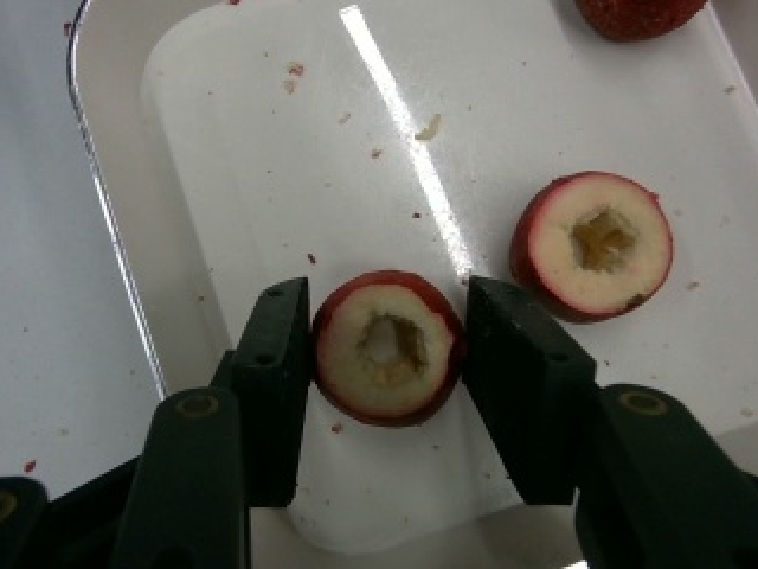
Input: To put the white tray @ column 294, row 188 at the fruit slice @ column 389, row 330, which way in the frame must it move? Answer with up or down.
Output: down
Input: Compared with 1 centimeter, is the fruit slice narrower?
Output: no
